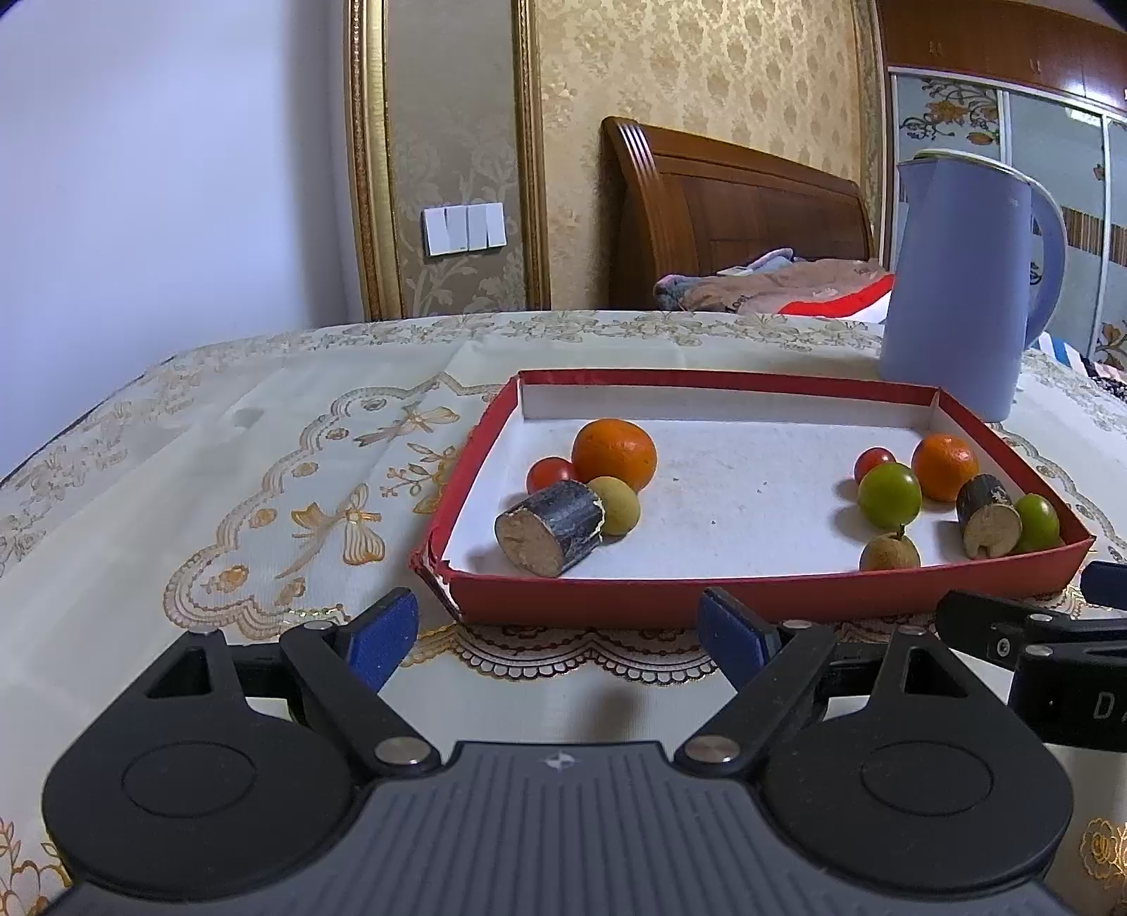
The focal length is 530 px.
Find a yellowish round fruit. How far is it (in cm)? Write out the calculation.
Position in the image: (620, 500)
Opposite edges: (607, 476), (626, 533)
Size in pixels = sqrt((626 - 607)^2 + (533 - 476)^2) = 60 px
Physical size: about 2.7 cm
Distance = focal length * physical size / size in pixels = 530 * 2.7 / 60 = 23.9 cm
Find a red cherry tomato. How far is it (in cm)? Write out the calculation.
Position in the image: (549, 466)
Opposite edges: (526, 480), (571, 464)
Size in pixels = sqrt((571 - 526)^2 + (480 - 464)^2) = 48 px
Physical size: about 2.4 cm
Distance = focal length * physical size / size in pixels = 530 * 2.4 / 48 = 26.5 cm
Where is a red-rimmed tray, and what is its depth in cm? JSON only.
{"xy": [749, 506], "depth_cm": 26.2}
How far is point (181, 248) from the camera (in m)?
0.66
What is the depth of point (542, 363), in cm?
46.5
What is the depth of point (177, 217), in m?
0.63
